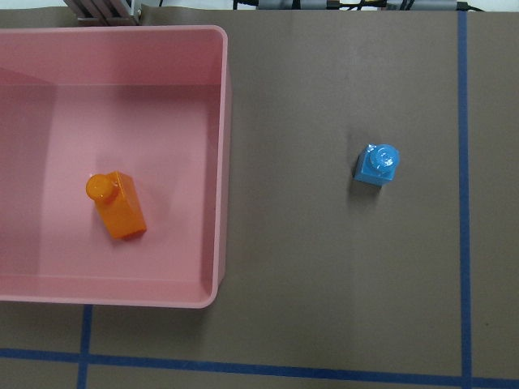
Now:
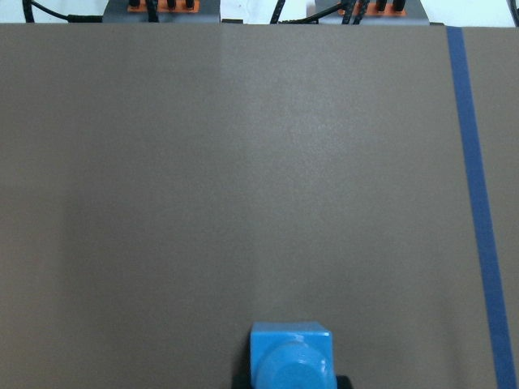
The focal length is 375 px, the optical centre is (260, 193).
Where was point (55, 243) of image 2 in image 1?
[262, 113]
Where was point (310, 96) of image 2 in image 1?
[381, 47]
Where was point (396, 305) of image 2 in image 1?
[416, 146]
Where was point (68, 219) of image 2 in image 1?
[267, 102]
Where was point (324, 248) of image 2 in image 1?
[384, 120]
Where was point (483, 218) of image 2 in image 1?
[464, 109]
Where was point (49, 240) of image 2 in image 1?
[259, 111]
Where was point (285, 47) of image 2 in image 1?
[370, 20]
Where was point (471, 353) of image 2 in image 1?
[449, 168]
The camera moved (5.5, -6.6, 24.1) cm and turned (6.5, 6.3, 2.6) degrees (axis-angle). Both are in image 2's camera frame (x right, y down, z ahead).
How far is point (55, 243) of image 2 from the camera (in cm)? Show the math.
In image 1: (262, 113)
Lens distortion: small
Without the rotation = (262, 113) rotated by (-6.5, -6.3, -2.6) degrees = (218, 157)
Shift in x = 218 - 55 = 163 px
Pixels from centre = 218 - 260 = -42 px
Depth = (focal length · move right - pixels from centre · move ahead) / shift = (375 · 5.5 - (-42) · 24.1) / 163 = (2062.5 - (-1012.2)) / 163 = 3074.7 / 163 = 18.9 cm
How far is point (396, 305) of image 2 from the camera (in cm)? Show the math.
In image 1: (416, 146)
Lens distortion: small
Without the rotation = (416, 146) rotated by (-6.5, -6.3, -2.6) degrees = (367, 184)
Shift in y = 184 - 305 = -121 px
Pixels from centre = 184 - 193 = -9 px
Depth = (focal length · move down - pixels from centre · move ahead) / shift = (375 · (-6.6) - (-9) · 24.1) / (-121) = (-2475 - (-216.9)) / (-121) = -2258.1 / (-121) = 18.7 cm
